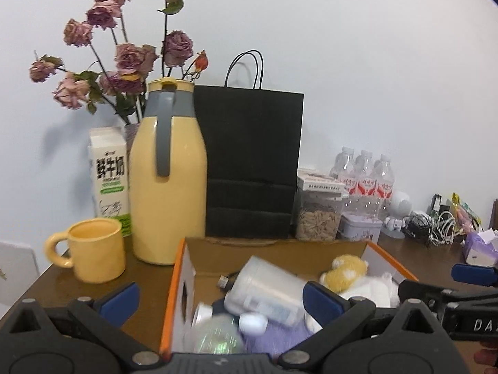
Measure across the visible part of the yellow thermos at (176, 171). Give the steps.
Actual span ≈ 13.2 cm
Edge pixels: (128, 171), (206, 171)
Apparent span = 206 − 128 = 78 px
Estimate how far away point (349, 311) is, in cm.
8.4
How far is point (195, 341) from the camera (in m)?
0.21
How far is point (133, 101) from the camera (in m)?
0.47
